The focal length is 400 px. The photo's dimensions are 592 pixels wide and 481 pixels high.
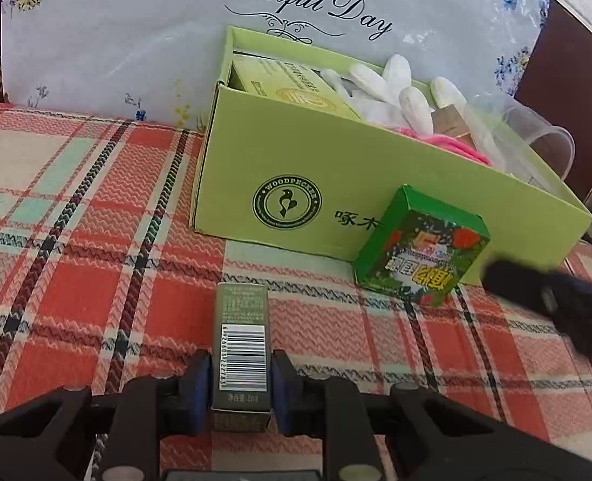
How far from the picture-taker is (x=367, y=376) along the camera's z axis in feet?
0.605

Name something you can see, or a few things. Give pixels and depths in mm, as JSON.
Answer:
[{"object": "small green printed box", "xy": [421, 241], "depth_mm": 209}, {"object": "floral plastic sheet", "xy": [274, 4], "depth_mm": 277}, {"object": "light green cardboard box", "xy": [283, 177], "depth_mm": 199}, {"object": "barcode", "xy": [241, 345], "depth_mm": 137}]

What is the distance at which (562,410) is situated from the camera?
0.697 ft

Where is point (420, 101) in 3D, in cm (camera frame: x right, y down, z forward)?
(8.3, -9.0, 24.3)

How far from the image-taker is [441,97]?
320 millimetres

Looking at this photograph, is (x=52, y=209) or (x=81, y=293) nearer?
(x=81, y=293)

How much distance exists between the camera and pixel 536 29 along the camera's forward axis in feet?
0.994

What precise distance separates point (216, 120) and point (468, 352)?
191 mm

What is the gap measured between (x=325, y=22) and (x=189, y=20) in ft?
0.354

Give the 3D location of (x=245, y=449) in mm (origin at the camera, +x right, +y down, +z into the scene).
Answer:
(-18, 80, 138)

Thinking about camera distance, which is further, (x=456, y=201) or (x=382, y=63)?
(x=382, y=63)

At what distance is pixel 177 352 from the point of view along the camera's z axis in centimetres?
15.9

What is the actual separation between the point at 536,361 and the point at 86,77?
417 millimetres

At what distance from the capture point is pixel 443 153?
0.196 m

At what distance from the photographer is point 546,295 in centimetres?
12.4

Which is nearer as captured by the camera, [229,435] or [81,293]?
[229,435]

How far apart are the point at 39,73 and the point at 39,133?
76 millimetres

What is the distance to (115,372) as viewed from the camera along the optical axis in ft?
0.466
